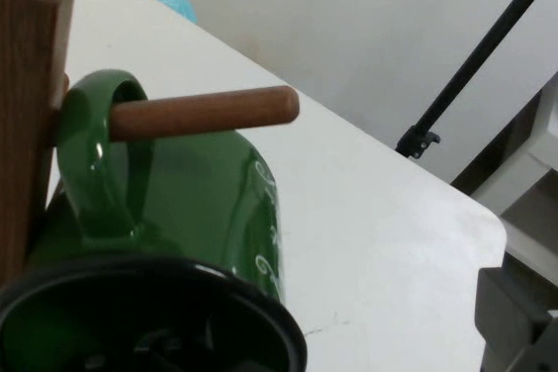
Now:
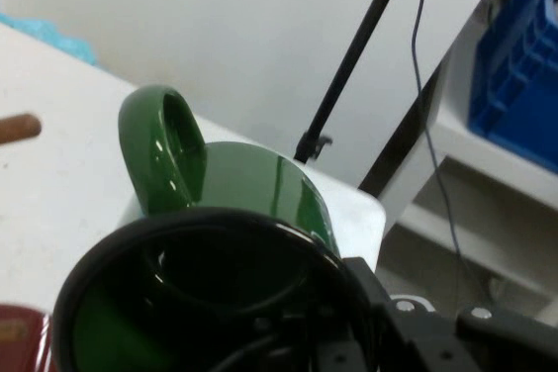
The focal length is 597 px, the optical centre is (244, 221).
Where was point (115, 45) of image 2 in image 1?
[208, 8]
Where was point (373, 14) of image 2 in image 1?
[523, 5]
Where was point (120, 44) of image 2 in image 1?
[214, 7]
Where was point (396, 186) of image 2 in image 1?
[487, 195]
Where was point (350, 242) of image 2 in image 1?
[468, 261]
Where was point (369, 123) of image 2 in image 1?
[470, 124]
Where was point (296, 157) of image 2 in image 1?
[397, 151]
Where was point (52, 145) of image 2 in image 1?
hidden
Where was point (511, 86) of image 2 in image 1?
out of view
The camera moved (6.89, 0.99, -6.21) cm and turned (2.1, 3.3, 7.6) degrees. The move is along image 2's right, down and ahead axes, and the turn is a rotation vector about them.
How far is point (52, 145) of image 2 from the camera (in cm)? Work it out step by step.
Same point in image 1: hidden, so can't triangulate
Depth by eye ≈ 58.9 cm
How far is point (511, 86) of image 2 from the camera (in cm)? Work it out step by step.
Same point in image 1: out of view, so can't triangulate
Depth by eye ≈ 98.3 cm
